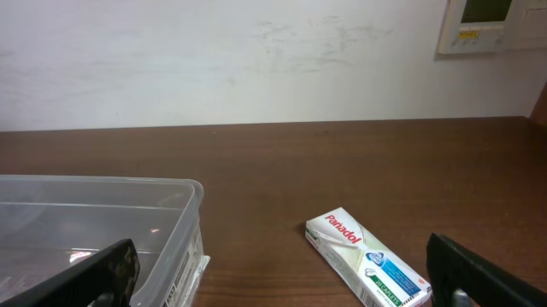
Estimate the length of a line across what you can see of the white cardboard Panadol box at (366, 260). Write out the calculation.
True span ≈ 5.1 cm
Edge pixels: (347, 283), (382, 243)
Span in the image = √((382 − 347)² + (283 − 243)²) = 53 px
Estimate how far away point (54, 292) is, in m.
0.060
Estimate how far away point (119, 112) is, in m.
0.623
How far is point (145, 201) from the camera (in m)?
0.270
